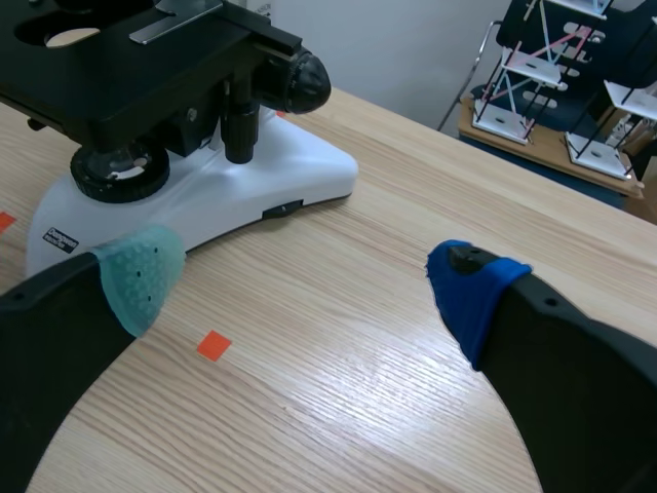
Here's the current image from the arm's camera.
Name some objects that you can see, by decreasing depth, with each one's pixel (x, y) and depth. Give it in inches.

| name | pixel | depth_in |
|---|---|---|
| white shelf model | [508, 124] | 44.0 |
| white shelf model | [598, 156] | 43.3 |
| dark blue chair | [621, 46] | 41.9 |
| white shelf model | [538, 69] | 40.1 |
| orange square sticker | [6, 220] | 13.2 |
| orange square sticker | [214, 345] | 12.0 |
| black and white microscope | [170, 107] | 7.7 |

